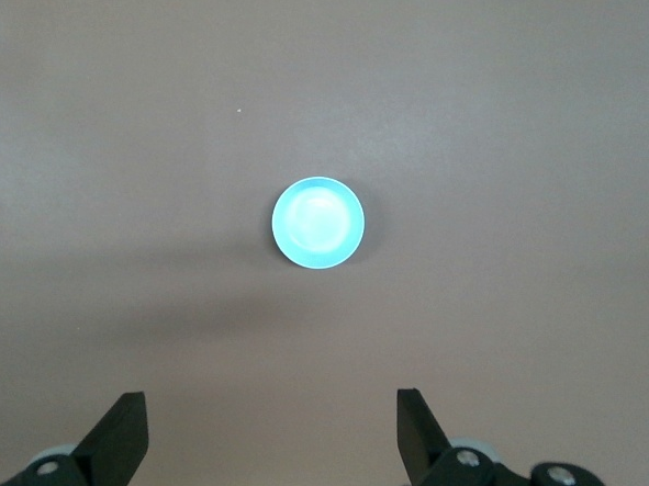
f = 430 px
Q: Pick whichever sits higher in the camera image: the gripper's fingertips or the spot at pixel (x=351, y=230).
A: The spot at pixel (x=351, y=230)
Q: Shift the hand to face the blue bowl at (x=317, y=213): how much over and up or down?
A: Right by 3.9 cm / up by 5.1 cm
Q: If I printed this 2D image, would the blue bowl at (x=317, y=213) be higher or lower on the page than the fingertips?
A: Higher
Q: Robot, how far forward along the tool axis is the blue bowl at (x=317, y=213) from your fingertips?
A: 43.7 cm
